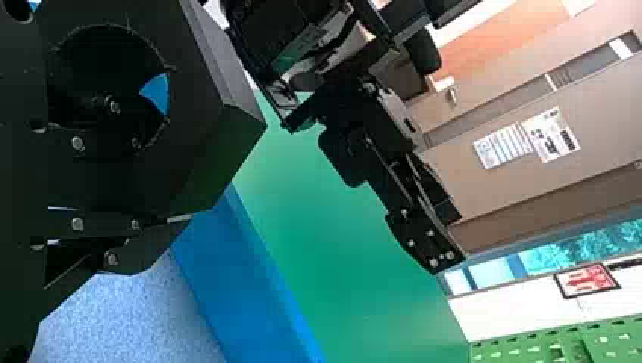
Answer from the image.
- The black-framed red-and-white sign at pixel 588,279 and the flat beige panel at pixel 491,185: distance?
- 1.14 m.
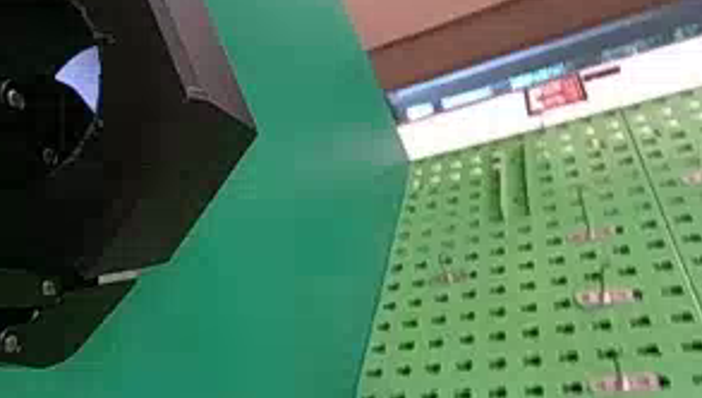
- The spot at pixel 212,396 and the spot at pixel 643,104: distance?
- 1.08 m.
